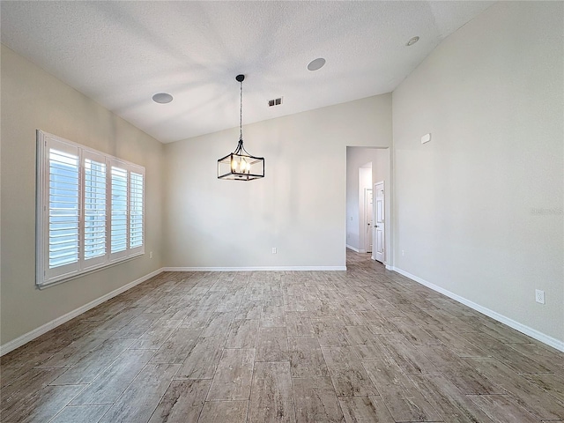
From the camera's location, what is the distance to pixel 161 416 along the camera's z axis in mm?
1480

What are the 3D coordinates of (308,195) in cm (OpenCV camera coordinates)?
(63, -38, 547)

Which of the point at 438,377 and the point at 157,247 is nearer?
the point at 438,377

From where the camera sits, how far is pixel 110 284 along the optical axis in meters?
3.65

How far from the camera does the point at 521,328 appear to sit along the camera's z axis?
259cm

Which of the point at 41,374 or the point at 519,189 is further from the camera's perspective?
the point at 519,189

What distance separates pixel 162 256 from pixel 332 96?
5.18 metres

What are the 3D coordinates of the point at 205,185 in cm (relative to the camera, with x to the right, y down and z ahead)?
(-176, -60, 541)

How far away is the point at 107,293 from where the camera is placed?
11.7 ft

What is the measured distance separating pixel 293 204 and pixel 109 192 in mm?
3450

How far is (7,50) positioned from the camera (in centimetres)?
219

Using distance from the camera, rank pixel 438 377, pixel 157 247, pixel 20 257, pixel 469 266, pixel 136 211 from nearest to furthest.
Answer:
pixel 438 377 → pixel 20 257 → pixel 469 266 → pixel 136 211 → pixel 157 247

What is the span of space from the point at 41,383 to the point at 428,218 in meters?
5.23

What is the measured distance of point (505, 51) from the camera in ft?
9.12

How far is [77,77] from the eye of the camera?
278 cm

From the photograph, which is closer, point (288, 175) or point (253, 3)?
point (253, 3)

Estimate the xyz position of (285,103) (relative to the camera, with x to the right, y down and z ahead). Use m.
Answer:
(0.08, -2.21, 4.82)

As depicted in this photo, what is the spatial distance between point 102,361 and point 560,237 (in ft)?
14.5

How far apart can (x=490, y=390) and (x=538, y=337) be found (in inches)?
52.8

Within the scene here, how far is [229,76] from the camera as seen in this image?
3.43m

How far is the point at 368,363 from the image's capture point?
202cm

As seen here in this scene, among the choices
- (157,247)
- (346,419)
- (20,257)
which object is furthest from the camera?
(157,247)

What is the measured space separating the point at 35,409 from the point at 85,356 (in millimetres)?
622
